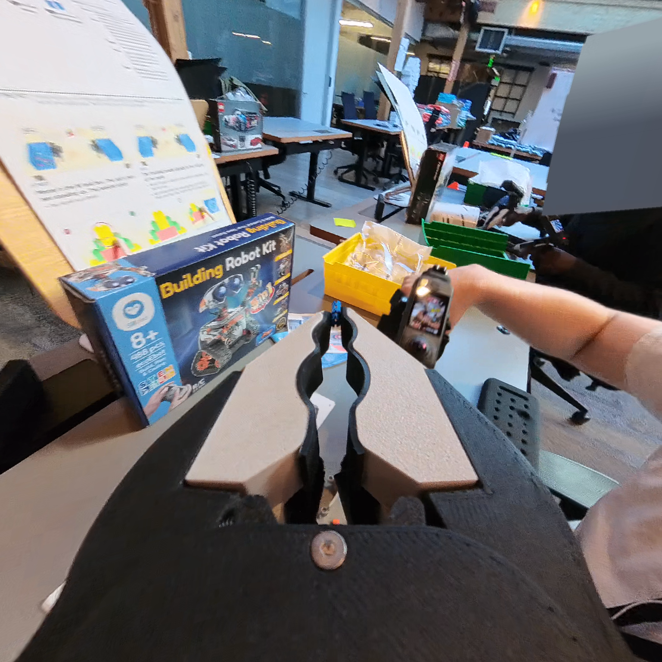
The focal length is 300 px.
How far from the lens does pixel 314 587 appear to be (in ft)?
0.15

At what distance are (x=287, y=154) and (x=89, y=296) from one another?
262.6 centimetres

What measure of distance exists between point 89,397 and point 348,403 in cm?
40.1

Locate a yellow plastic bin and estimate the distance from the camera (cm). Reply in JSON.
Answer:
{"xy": [351, 285], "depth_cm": 71.3}

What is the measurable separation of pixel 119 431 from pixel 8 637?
0.679 ft

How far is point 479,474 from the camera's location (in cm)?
6.4

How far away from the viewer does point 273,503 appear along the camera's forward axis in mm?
70

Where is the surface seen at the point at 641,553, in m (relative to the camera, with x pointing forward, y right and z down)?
(0.277, 0.304, 0.218)

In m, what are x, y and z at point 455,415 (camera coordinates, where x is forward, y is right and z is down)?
(0.078, 0.033, 0.023)

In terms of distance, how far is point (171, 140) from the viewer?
472mm

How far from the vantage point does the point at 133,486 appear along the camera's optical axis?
0.06m

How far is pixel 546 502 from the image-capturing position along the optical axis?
0.190 feet

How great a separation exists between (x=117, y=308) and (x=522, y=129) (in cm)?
405.5

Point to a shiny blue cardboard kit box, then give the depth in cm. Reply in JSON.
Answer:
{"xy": [196, 311], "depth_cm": 41.0}

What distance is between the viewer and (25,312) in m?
1.59

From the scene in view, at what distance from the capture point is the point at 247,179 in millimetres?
2294

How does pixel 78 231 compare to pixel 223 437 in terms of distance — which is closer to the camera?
pixel 223 437

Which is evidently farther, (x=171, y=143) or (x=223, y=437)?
(x=171, y=143)

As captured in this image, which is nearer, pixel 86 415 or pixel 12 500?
pixel 12 500
